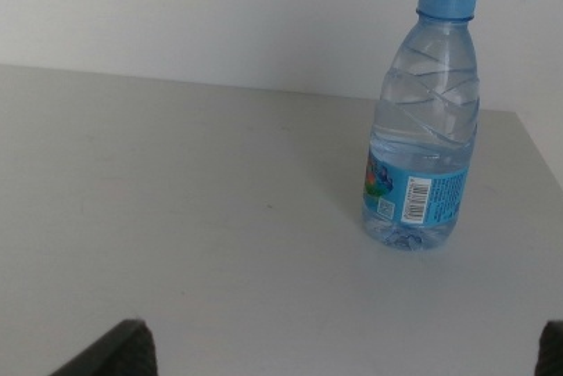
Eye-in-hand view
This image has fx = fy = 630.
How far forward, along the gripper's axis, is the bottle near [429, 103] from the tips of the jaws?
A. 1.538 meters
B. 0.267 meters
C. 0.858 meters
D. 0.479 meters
B.
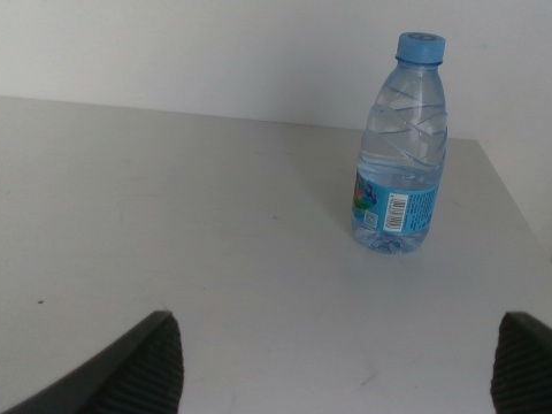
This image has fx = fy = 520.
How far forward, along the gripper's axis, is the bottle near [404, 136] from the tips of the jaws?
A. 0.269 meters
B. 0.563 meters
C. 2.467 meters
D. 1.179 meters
A.
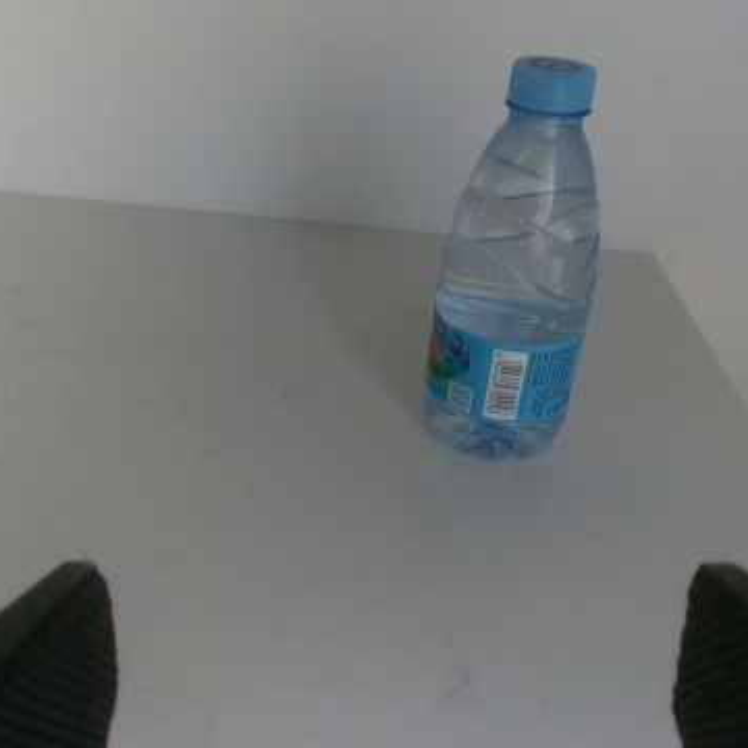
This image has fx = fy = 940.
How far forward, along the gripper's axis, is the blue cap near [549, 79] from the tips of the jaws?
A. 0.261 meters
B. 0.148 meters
A.
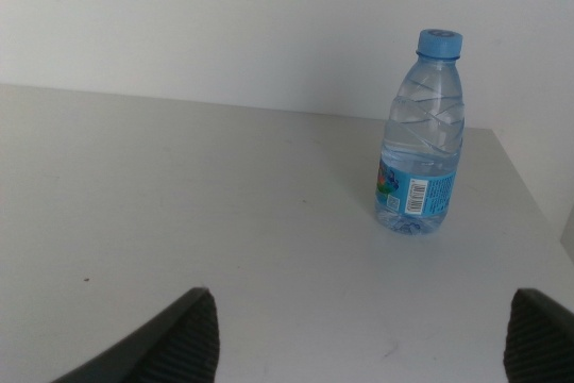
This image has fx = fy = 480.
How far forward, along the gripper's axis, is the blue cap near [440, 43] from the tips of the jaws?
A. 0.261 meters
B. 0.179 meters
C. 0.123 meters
A.
